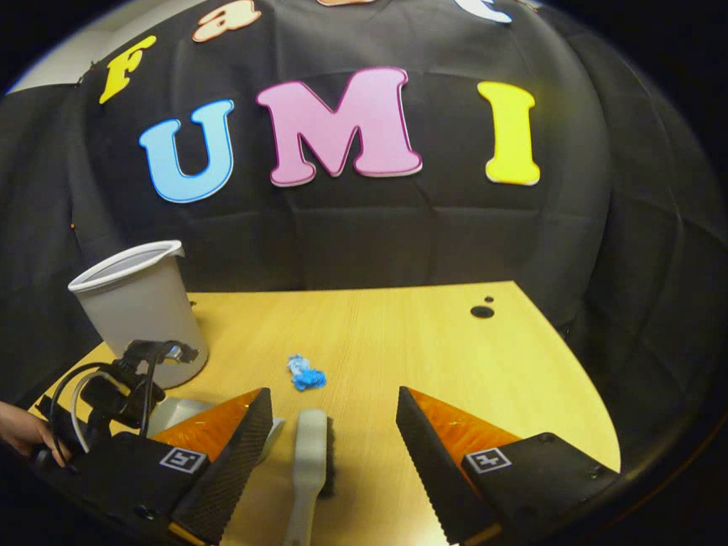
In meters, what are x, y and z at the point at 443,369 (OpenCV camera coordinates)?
(0.131, 0.173, 0.393)

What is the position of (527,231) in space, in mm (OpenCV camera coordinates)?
(407, -117, 565)

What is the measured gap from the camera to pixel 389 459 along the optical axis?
0.243m

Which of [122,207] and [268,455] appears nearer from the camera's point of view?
[268,455]

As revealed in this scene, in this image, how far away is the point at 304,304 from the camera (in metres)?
0.634

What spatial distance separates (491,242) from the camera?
1.928 ft

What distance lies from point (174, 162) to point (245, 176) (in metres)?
0.241

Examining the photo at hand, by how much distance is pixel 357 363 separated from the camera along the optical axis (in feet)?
1.381

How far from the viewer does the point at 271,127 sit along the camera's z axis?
1.641 feet

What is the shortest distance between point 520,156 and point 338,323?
1.966 ft

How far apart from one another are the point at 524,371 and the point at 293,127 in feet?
2.296

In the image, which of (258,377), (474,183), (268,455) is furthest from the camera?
(474,183)

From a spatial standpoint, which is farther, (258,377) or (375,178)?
(375,178)

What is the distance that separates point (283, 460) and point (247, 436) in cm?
23.4

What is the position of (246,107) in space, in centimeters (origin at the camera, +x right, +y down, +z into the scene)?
(-26.4, -45.5, 48.0)

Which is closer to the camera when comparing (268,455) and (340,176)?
(268,455)

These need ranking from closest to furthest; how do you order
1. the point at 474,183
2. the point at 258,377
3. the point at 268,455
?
the point at 268,455, the point at 258,377, the point at 474,183

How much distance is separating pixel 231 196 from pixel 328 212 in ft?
0.825

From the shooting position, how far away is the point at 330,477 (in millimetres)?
217

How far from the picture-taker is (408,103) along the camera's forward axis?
1.516 feet

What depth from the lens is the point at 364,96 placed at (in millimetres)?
459

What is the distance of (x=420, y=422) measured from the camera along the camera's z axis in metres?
0.105

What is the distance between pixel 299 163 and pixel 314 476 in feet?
2.029
